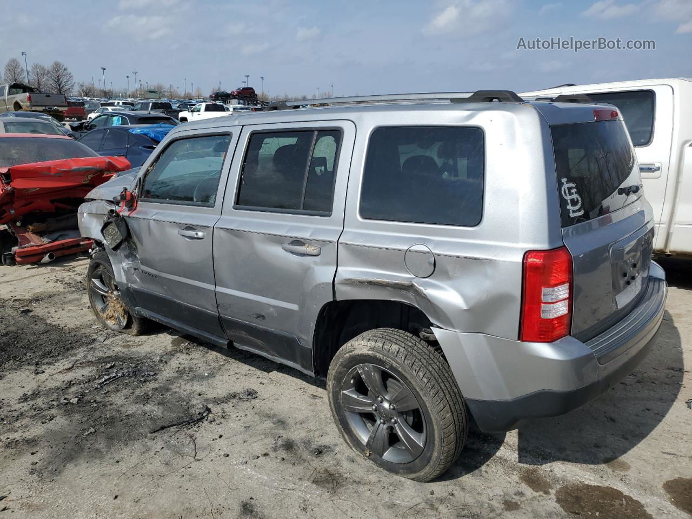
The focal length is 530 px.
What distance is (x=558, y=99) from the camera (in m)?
2.83

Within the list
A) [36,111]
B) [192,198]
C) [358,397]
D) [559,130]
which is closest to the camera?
[559,130]

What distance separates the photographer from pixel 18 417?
3.53 m

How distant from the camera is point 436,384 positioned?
8.31ft

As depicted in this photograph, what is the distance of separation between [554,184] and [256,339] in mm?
2061

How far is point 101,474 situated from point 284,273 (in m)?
1.49

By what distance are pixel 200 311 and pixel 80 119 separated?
111ft

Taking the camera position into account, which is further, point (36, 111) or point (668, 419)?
point (36, 111)

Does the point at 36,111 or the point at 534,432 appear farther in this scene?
the point at 36,111

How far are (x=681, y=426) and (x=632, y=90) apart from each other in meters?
3.69

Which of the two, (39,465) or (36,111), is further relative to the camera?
(36,111)

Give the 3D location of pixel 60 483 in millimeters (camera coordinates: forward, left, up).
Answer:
(2865, 1543, -1209)

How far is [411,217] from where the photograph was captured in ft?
8.53

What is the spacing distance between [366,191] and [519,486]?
172 cm

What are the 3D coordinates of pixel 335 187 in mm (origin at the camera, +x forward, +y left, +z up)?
(2893, 55, 391)

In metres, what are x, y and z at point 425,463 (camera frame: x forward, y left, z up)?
(2.68, -0.40, -1.03)

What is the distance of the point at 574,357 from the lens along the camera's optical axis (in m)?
2.28

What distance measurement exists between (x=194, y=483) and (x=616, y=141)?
290 cm

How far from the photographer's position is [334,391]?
2.99m

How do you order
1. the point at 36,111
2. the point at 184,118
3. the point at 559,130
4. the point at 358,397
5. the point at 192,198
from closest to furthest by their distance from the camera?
the point at 559,130
the point at 358,397
the point at 192,198
the point at 184,118
the point at 36,111

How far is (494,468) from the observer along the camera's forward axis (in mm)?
2887

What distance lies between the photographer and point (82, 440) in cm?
324

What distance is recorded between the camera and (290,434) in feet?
10.7
